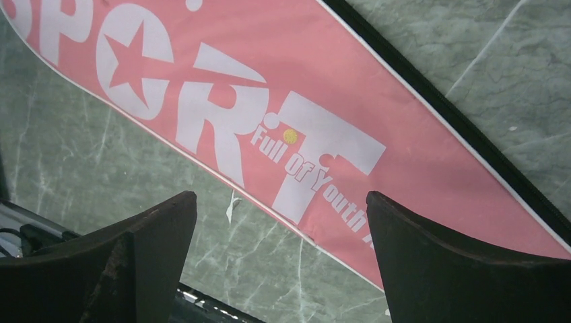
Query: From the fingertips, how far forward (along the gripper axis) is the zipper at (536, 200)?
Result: 1.8 cm
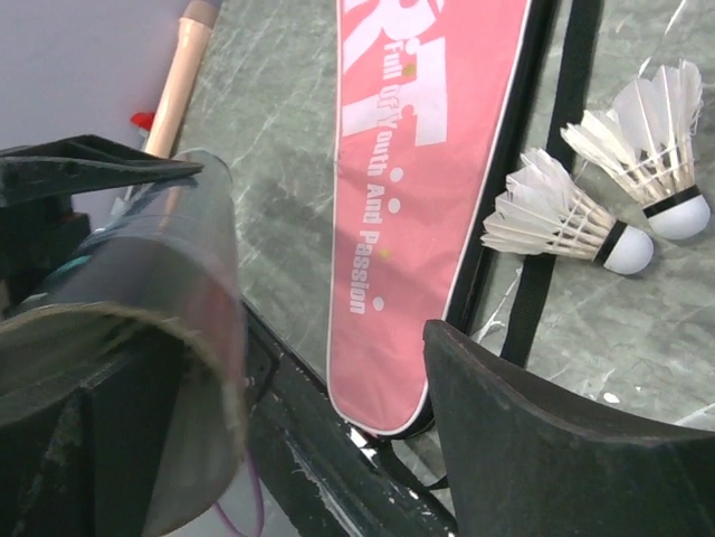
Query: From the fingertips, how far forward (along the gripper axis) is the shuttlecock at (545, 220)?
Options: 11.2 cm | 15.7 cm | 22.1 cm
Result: 11.2 cm
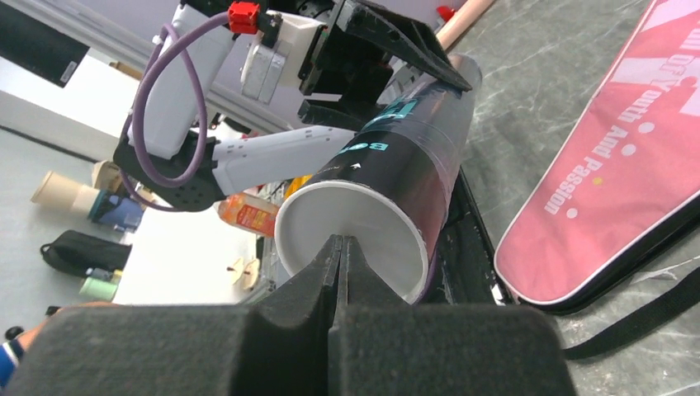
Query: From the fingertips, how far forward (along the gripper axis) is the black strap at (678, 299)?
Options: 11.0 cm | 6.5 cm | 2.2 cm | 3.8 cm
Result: 3.8 cm
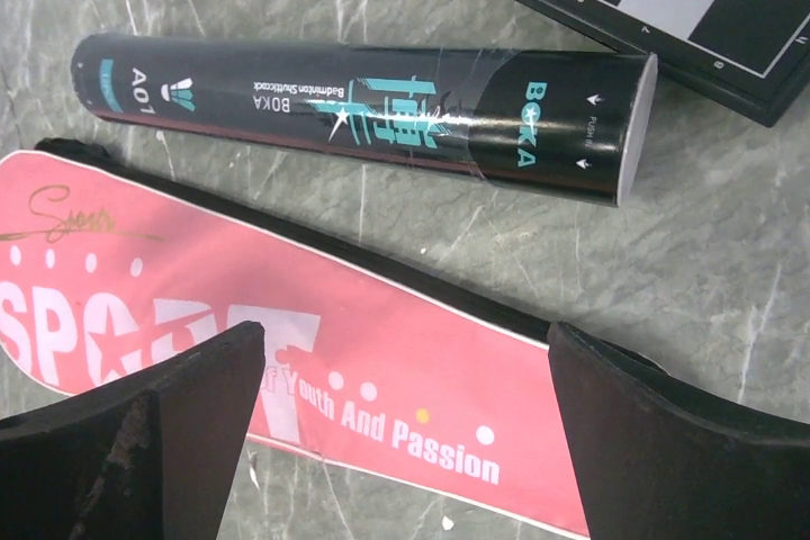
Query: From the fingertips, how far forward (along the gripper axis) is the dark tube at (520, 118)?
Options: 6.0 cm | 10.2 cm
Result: 10.2 cm
